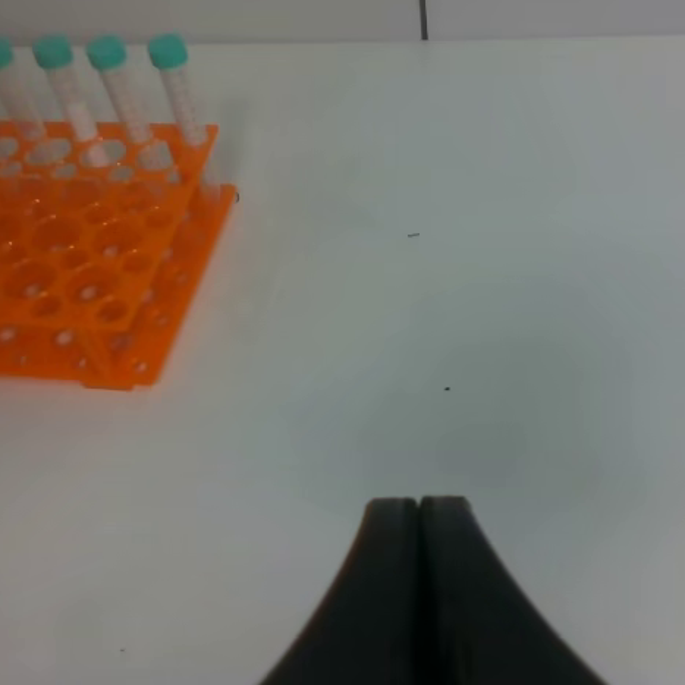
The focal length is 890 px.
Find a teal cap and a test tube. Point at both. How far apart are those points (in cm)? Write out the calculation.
Teal cap: pixel (167, 47), depth ≈ 50.2 cm
Test tube: pixel (106, 50), depth ≈ 50.7 cm
Difference in the image plane ≈ 3.6 cm
Depth difference = 50.7 - 50.2 = 0.5 cm
Straight-line distance = √(difference in the image plane² + depth difference²) = √(3.6² + 0.5²) = 3.6 cm
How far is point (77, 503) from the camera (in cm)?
44.8
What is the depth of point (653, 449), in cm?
44.2
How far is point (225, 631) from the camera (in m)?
0.398
